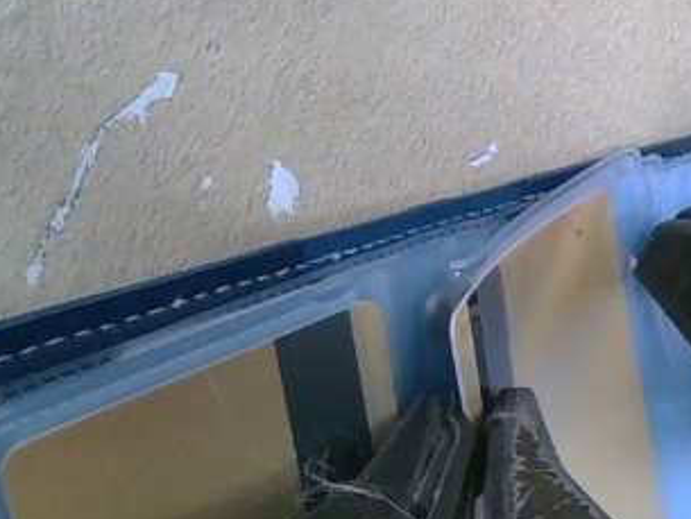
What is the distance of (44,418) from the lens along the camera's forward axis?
0.384ft

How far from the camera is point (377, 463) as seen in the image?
0.110 m

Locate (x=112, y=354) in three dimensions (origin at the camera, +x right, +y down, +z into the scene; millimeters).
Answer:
(-27, 11, 125)

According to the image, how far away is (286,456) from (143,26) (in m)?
0.058

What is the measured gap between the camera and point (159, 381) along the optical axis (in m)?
0.125

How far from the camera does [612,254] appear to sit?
0.555 feet

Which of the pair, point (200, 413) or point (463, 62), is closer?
point (200, 413)

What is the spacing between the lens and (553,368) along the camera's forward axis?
163 millimetres

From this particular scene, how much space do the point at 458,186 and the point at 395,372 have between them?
0.031 metres

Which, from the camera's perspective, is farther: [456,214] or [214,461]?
[456,214]

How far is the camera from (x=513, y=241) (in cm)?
15.3

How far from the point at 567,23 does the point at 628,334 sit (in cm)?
5.7

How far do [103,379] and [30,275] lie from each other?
0.015 meters

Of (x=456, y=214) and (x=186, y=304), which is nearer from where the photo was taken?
(x=186, y=304)

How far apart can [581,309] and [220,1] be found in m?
0.079

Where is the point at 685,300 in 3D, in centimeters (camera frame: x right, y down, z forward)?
(5.9, 0.7, 16.1)

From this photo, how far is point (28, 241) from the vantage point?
12.1 centimetres

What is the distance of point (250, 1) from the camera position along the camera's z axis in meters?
0.131

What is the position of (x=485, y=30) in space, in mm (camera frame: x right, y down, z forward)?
(23, -36, 153)

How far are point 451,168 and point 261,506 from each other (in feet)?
0.190

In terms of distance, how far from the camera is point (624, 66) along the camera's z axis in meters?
0.172
